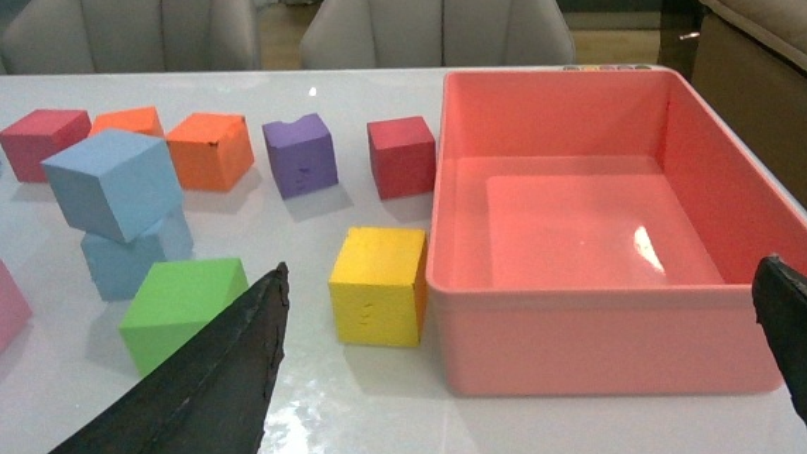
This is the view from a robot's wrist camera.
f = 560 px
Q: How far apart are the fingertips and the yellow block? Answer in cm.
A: 29.1 cm
